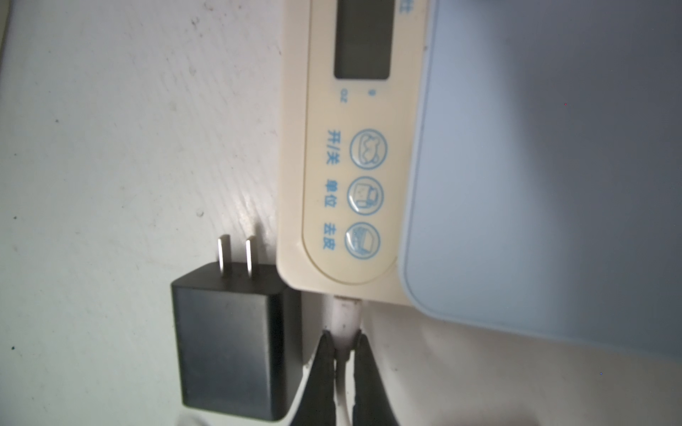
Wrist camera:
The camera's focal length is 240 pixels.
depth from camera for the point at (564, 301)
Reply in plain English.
The estimated depth of the point at (564, 301) from the camera is 6.6 centimetres.
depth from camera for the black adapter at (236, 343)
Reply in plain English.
The estimated depth of the black adapter at (236, 343) from the camera is 9.2 centimetres.
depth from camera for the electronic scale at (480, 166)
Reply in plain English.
The estimated depth of the electronic scale at (480, 166) from the camera is 6.5 centimetres.
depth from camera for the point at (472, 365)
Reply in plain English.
The estimated depth of the point at (472, 365) from the camera is 10.7 centimetres.
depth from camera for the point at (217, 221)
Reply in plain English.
The estimated depth of the point at (217, 221) from the camera is 11.3 centimetres.
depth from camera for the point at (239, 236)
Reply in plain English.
The estimated depth of the point at (239, 236) from the camera is 11.3 centimetres.
